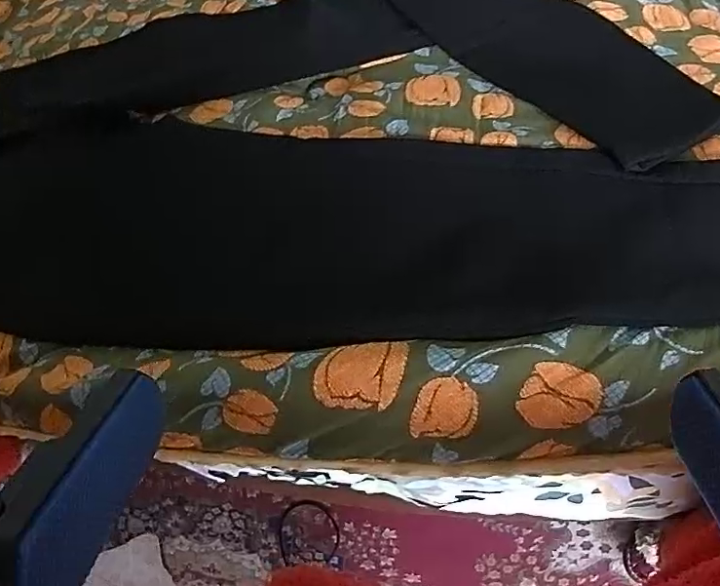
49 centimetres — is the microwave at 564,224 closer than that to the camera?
microwave not found
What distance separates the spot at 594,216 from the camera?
32.9 centimetres
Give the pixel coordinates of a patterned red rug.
503,555
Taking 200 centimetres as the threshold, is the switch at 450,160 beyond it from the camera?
not in view
